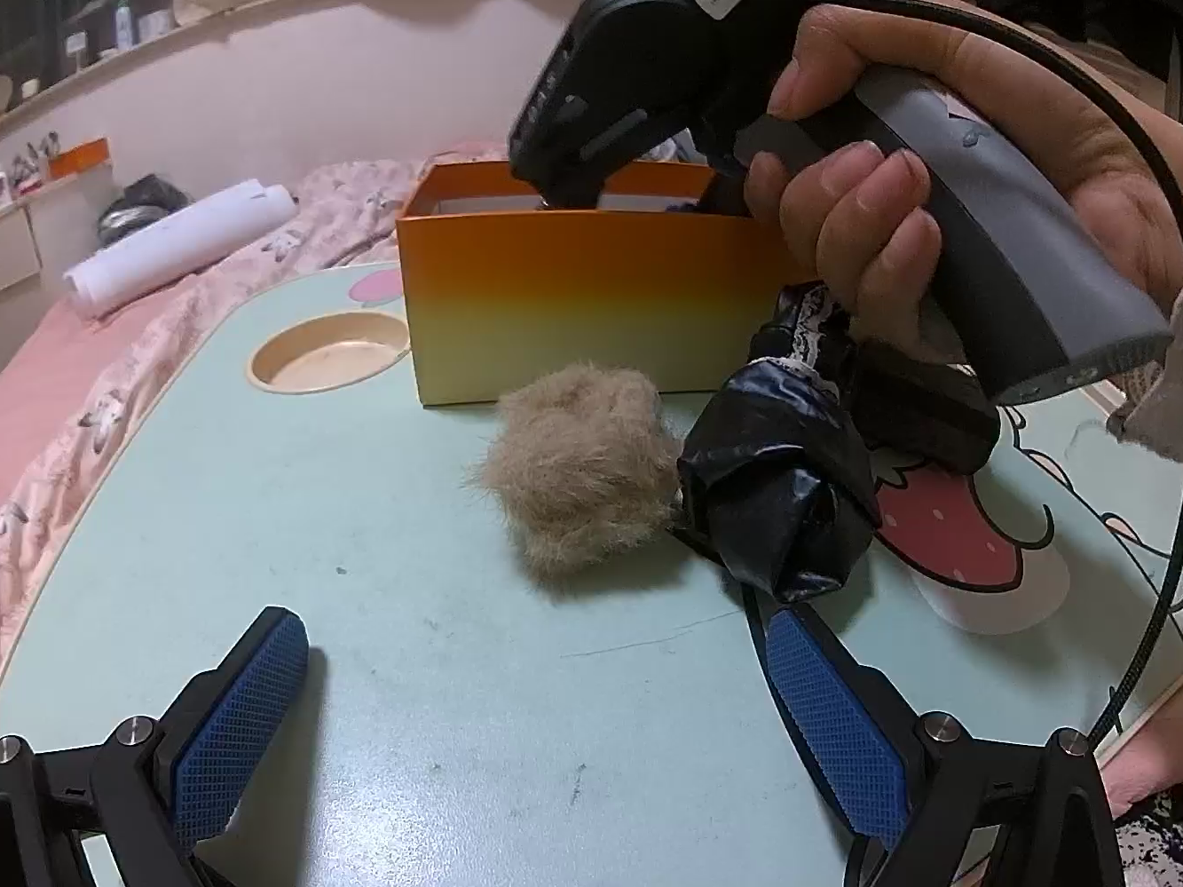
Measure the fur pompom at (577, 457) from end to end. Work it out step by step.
Real span ≈ 4.6 cm
Endpoints: (543, 378), (618, 551)
Span in the image = sqrt((618 - 543)^2 + (551 - 378)^2) = 189 px
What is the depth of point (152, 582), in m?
0.12
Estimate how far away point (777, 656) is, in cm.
9.8
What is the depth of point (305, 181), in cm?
107.0
